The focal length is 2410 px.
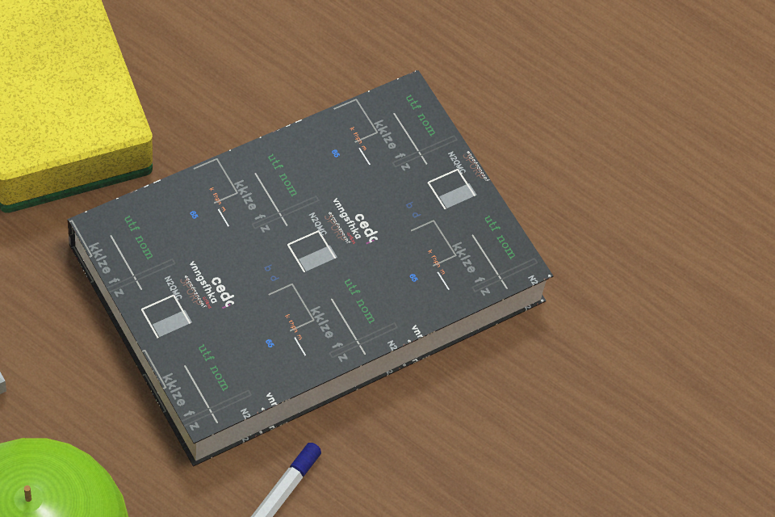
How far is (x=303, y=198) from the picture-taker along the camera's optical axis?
106.6cm

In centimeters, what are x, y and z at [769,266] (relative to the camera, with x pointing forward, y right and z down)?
(109.6, 17.4, 0.3)

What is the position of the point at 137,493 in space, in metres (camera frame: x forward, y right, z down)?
(1.017, -0.105, 0.099)

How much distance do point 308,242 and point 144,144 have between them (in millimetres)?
86

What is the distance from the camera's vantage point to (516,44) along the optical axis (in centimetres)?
114.4

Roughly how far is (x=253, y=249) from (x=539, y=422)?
14.5cm

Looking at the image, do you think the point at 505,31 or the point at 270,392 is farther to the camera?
the point at 505,31

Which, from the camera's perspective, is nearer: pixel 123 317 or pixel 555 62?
pixel 123 317

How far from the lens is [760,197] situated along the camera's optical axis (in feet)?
3.653

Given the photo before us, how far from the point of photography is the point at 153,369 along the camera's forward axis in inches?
40.11

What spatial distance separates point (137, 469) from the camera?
1.022m

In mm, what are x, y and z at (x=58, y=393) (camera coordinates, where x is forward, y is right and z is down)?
(1036, -141, 58)

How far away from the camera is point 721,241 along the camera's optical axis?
1.100 metres

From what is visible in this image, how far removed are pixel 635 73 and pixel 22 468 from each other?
0.369 m

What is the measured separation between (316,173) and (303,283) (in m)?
0.056

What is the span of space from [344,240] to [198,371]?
0.296 feet

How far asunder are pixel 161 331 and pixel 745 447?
25.8cm

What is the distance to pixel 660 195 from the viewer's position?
3.640 feet

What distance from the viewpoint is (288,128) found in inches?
42.62

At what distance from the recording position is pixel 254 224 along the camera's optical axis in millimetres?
1057
